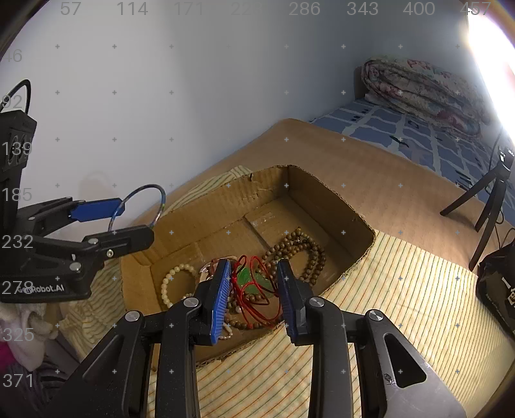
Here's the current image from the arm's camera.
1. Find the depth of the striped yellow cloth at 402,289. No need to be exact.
around 18 centimetres
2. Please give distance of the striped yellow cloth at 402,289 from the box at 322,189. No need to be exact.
around 17 centimetres
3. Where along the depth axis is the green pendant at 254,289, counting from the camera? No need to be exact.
around 20 centimetres
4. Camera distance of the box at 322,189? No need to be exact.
around 24 centimetres
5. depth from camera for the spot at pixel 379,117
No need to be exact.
around 63 centimetres
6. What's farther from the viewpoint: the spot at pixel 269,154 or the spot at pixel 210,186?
the spot at pixel 269,154
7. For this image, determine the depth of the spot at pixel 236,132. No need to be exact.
around 44 centimetres
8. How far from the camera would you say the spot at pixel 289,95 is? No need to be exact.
around 50 centimetres
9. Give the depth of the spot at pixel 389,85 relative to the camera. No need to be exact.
around 64 centimetres
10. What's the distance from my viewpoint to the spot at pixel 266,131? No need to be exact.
around 50 centimetres
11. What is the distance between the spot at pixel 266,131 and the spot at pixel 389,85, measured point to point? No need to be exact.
around 77 centimetres
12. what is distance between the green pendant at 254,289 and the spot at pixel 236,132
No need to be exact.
around 37 centimetres
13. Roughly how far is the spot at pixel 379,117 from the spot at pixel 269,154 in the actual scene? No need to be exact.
around 59 centimetres
